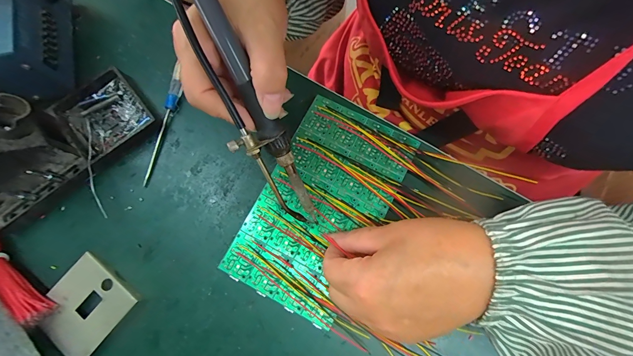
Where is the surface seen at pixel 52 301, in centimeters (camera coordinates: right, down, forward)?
(-21.1, 9.9, 24.6)

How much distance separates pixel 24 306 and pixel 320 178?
0.814ft

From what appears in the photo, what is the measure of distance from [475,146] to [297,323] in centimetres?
22.4

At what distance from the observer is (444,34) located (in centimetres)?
20.8

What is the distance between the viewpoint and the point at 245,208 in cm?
27.8

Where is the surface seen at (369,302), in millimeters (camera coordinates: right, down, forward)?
(30, 70, 173)

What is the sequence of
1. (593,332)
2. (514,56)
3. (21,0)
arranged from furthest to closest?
(21,0) > (514,56) > (593,332)

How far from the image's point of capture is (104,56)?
314 millimetres

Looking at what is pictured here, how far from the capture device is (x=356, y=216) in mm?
259

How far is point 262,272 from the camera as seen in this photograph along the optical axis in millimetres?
251

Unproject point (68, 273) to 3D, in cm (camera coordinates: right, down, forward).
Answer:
(-20.9, 8.1, 25.9)

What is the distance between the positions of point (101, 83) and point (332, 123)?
22.8cm

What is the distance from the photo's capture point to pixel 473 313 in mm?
173

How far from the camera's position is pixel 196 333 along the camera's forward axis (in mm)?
253

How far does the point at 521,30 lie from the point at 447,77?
0.172 ft

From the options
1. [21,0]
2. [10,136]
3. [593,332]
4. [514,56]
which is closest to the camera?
[593,332]

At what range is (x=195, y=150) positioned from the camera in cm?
29.1

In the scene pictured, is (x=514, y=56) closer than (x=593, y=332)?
No

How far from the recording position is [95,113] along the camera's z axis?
0.295 meters

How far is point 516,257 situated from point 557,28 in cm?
12.4

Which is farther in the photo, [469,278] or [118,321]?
[118,321]

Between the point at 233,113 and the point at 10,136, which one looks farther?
the point at 10,136

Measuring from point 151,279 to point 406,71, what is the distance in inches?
10.93
